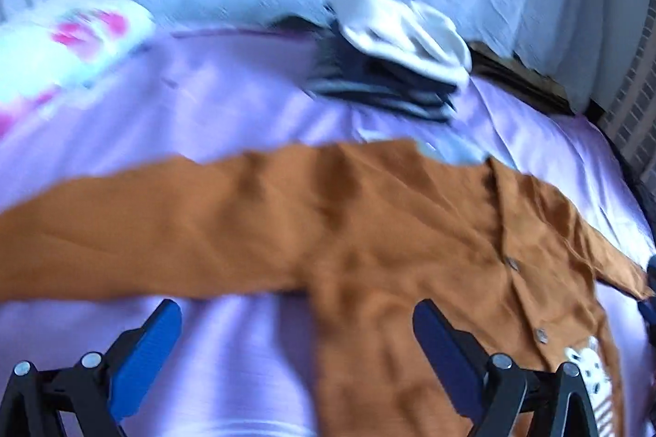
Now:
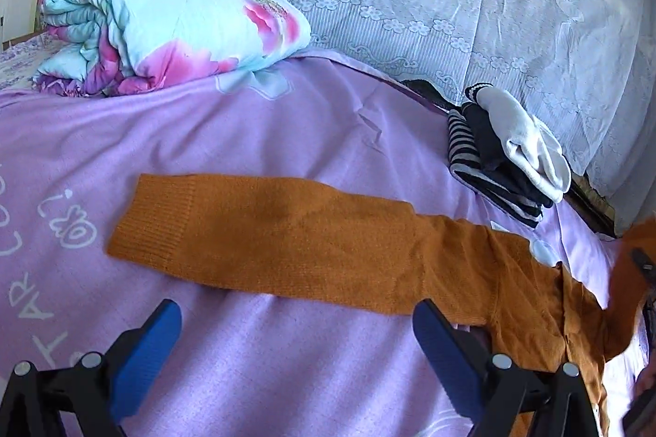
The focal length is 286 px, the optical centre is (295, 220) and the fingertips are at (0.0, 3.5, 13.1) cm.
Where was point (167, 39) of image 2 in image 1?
out of view
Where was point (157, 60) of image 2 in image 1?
out of view
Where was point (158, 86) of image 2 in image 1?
out of view
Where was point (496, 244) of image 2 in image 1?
[353, 160]
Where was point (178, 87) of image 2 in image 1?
[10, 134]
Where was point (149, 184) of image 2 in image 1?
out of view
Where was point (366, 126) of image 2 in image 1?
[166, 89]
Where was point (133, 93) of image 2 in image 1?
out of view
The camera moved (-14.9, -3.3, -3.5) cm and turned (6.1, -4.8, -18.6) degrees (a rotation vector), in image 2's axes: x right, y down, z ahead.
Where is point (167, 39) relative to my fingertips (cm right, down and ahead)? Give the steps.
Same point in image 1: out of view, so can't triangulate
Depth by eye ≈ 21.4 cm
Right of the camera ≈ -12.3 cm
Down from the camera ≈ -17.4 cm
Offset = (right, down, depth) − fingertips = (-12.3, -17.4, 21.4) − (0.0, 3.5, 13.1) = (-12.3, -20.9, 8.3) cm
Between the fingers? no
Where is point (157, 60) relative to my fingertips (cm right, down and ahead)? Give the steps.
Same point in image 1: out of view, so can't triangulate
Depth by eye ≈ 21.8 cm
Right of the camera ≈ -13.2 cm
Down from the camera ≈ -15.3 cm
Offset = (right, down, depth) − fingertips = (-13.2, -15.3, 21.8) − (0.0, 3.5, 13.1) = (-13.2, -18.8, 8.7) cm
Between the fingers? no
